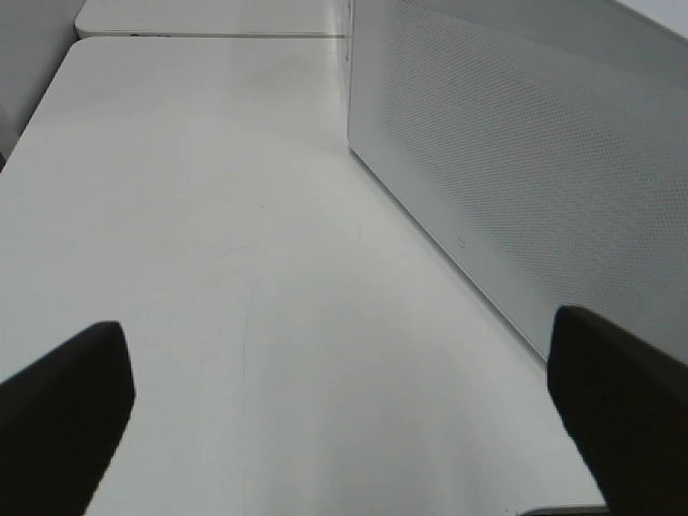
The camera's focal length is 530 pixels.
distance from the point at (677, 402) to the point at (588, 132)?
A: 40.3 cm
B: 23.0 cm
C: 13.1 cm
B: 23.0 cm
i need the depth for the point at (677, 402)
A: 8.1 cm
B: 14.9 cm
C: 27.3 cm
A: 8.1 cm
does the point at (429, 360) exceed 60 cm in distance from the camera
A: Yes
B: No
B: No
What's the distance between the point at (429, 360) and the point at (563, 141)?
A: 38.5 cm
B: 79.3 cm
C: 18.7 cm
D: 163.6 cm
C: 18.7 cm
